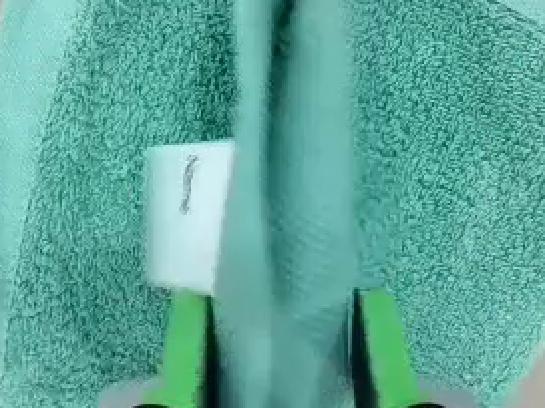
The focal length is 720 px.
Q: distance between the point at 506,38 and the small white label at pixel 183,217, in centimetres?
approximately 9.0 centimeters
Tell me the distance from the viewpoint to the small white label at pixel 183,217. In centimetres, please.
approximately 16.3 centimeters
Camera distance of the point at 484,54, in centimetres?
approximately 17.3 centimeters
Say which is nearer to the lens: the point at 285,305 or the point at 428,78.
the point at 285,305
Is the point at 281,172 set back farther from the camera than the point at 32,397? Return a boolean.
false
